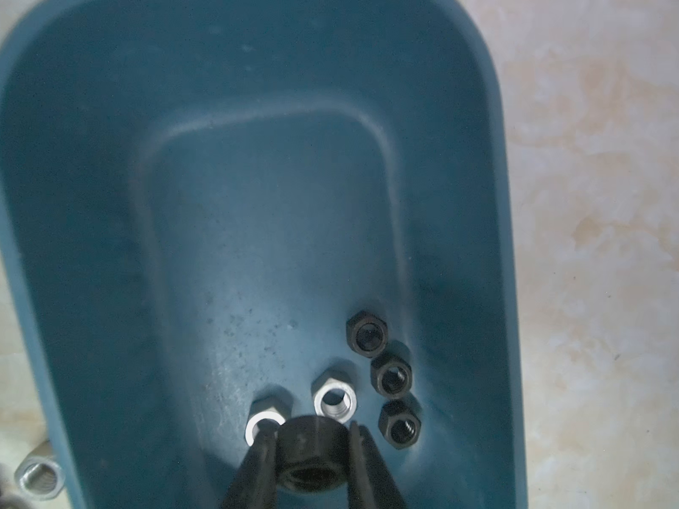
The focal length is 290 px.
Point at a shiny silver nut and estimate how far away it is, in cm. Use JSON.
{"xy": [268, 410], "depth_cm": 15.7}
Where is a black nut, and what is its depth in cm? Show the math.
Location: (392, 377)
Endpoints: (370, 376), (412, 376)
Span in the image = 412 - 370 = 42 px
Actual span: about 2.3 cm
Depth = focal length * actual span / span in the image = 290 * 2.3 / 42 = 15.9 cm
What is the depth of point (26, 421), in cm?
15.9
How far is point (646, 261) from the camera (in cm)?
18.2
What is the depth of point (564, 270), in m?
0.177
